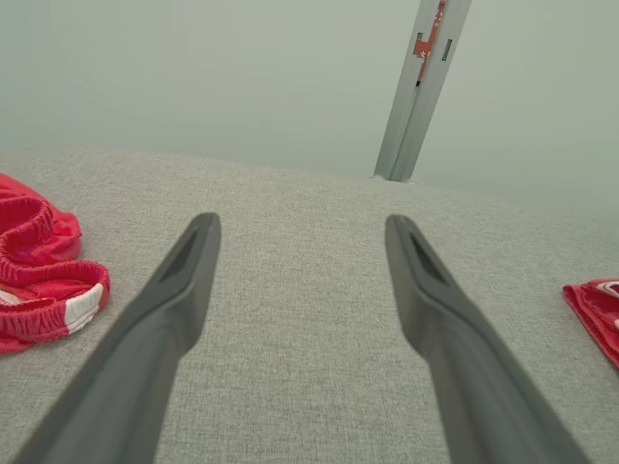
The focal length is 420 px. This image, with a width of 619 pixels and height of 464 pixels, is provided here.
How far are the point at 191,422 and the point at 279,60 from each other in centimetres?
60.2

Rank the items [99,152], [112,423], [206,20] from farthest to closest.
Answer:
[206,20] → [99,152] → [112,423]

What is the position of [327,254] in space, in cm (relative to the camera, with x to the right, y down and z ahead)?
(1.4, 1.7, 32.5)

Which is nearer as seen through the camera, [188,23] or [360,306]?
[360,306]

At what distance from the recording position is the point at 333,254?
32.6 centimetres

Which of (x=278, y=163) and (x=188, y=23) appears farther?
(x=278, y=163)

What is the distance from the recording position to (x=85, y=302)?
0.225m

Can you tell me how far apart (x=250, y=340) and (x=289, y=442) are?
0.200 feet

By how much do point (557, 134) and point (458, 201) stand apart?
450 millimetres

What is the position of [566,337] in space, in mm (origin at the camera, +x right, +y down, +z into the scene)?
(176, 72, 295)

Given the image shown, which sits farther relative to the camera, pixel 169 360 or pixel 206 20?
pixel 206 20

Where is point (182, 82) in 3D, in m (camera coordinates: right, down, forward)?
(-0.215, -0.255, 0.683)

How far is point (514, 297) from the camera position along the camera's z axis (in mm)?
321

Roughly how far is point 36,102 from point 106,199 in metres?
0.500

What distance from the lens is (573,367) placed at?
27.4 centimetres

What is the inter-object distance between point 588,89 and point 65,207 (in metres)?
0.824

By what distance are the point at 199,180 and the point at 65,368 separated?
0.727 feet

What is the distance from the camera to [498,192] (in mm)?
832

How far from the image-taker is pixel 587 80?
717mm

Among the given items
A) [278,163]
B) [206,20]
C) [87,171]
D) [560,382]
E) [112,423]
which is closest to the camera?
[112,423]

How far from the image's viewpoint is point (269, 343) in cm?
24.8

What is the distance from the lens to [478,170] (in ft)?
2.642

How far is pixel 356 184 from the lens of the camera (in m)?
0.450
